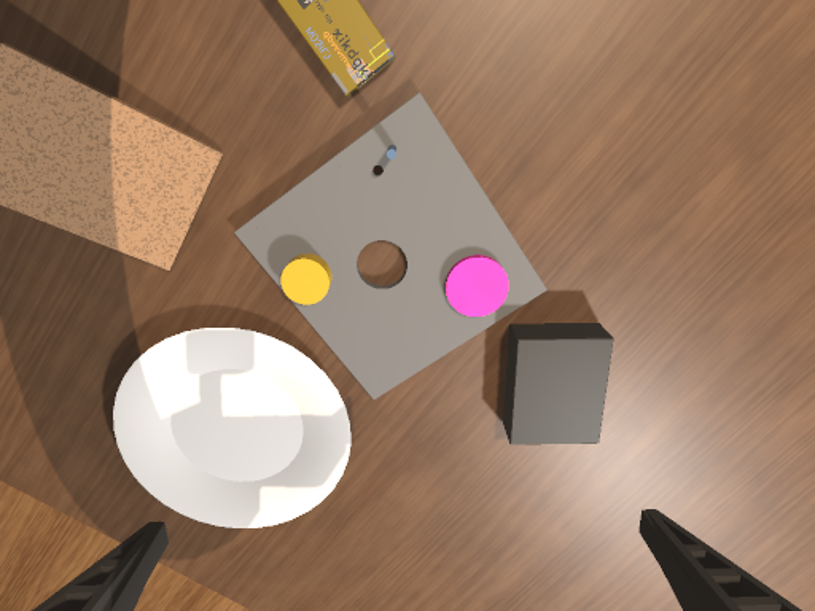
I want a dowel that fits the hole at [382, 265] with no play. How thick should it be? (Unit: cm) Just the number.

4.3

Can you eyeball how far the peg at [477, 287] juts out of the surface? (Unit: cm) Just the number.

0.8

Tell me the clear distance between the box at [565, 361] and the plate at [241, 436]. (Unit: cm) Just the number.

14.8

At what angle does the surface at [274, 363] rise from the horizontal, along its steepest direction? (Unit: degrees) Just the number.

16

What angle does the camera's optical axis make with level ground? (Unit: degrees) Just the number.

70

